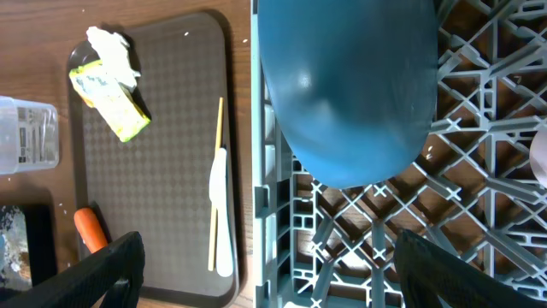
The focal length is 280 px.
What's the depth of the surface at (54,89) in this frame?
approximately 49.2 cm
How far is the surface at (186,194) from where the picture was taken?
approximately 40.1 cm
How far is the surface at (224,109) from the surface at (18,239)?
approximately 44.1 cm
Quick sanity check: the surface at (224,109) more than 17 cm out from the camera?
yep
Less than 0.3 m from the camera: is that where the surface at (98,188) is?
nope
